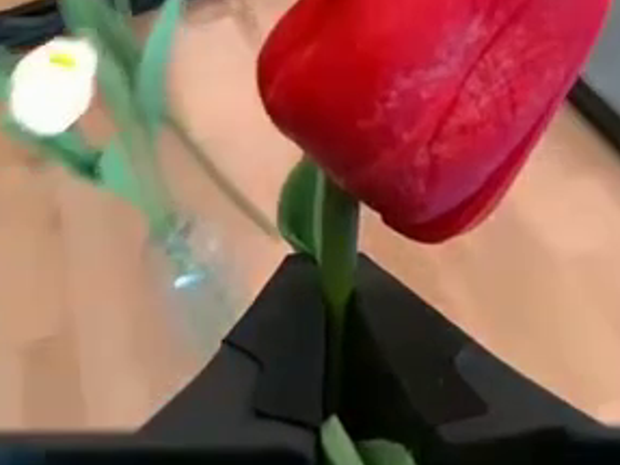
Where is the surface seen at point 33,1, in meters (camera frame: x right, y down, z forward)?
(-0.353, -0.294, 0.841)

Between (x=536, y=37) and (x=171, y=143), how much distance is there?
2.045 feet

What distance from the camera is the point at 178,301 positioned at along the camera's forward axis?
48.0 cm

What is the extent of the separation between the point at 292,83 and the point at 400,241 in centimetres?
50.3

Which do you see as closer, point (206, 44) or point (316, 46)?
point (316, 46)

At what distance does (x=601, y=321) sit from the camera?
52.1cm

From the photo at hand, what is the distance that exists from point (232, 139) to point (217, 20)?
20.5cm

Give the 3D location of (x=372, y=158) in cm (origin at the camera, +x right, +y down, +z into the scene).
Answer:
(0.7, -0.9, 8.6)

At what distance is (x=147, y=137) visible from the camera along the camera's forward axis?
429 mm

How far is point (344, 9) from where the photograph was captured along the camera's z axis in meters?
0.08

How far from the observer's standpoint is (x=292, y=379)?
6.8cm

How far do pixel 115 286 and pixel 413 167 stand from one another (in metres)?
0.53

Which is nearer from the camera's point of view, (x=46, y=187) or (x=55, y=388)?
(x=55, y=388)

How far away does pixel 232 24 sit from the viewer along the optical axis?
2.592 feet

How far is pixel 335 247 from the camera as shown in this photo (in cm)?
9.9

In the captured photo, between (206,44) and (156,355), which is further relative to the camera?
(206,44)

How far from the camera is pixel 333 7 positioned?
0.08 meters

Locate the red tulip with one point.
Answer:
(452, 24)
